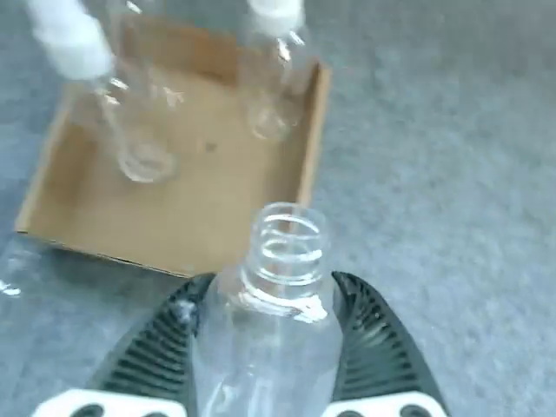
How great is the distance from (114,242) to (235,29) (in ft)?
0.601

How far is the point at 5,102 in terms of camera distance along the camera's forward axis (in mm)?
274

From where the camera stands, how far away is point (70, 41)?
148mm

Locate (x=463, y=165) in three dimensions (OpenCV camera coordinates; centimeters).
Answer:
(13.1, -3.2, 29.4)

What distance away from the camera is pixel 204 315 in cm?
10.5

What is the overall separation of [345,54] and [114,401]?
11.52 inches

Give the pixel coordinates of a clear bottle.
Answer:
(270, 347)

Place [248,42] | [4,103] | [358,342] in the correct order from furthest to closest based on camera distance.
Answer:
1. [4,103]
2. [248,42]
3. [358,342]

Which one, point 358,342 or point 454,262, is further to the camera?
point 454,262

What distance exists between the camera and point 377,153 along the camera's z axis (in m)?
0.290

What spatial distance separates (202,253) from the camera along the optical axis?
0.260m

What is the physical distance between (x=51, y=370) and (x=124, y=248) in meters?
0.082

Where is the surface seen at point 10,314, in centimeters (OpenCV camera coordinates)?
(-17.1, 6.5, 24.1)

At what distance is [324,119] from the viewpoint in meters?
0.293

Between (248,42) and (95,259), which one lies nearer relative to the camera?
(248,42)

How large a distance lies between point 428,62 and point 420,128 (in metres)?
0.058

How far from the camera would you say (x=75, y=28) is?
0.148 m

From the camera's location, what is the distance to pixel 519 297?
0.896ft
